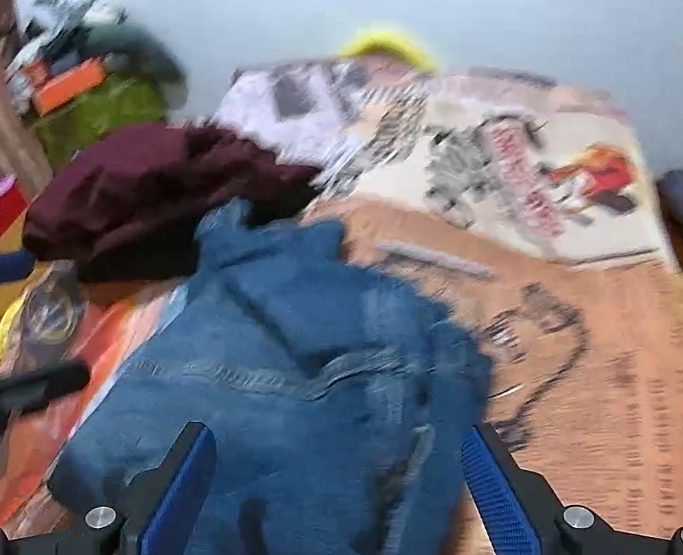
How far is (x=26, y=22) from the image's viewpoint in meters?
1.414

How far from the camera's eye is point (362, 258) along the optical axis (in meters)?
0.411

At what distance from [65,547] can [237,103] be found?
777 mm

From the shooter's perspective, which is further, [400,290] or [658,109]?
[658,109]

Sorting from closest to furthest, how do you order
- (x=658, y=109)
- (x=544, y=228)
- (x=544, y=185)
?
1. (x=544, y=228)
2. (x=544, y=185)
3. (x=658, y=109)

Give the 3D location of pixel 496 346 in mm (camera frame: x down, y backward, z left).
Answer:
(56, -340, -130)

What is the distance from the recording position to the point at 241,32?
4.820 ft

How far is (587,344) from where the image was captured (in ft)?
0.944

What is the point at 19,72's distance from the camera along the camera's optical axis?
1.371 meters

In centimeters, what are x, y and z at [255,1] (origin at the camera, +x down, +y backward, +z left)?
(-105.8, -136.4, 31.3)

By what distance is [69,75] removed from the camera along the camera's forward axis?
1239 mm

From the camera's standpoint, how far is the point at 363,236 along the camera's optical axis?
1.414ft

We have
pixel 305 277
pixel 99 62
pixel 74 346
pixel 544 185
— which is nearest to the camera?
pixel 305 277

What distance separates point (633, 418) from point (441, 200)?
12.21 inches

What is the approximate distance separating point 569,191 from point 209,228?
0.472 meters

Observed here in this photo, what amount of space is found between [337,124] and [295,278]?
510mm

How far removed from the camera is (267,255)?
0.954ft

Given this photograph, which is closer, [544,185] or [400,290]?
[400,290]

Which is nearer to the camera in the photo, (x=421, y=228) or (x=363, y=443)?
(x=363, y=443)

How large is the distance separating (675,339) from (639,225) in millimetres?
254

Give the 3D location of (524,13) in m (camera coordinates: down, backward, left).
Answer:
(-0.894, -1.137, -0.602)

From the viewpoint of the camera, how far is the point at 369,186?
1.606 ft

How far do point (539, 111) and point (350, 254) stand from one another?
0.481 m
